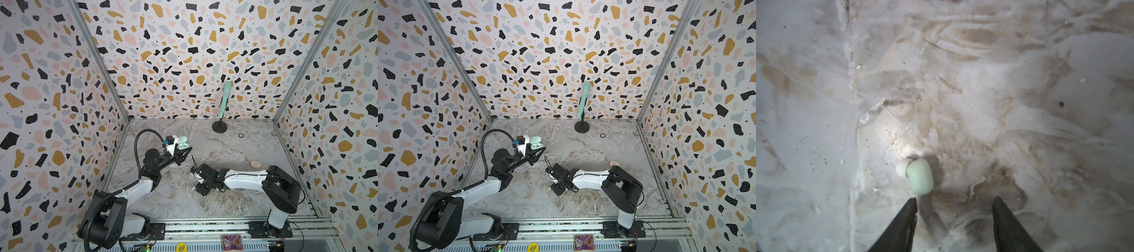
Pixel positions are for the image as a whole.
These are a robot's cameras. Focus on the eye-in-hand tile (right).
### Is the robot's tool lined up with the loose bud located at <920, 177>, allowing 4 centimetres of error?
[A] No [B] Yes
[B] Yes

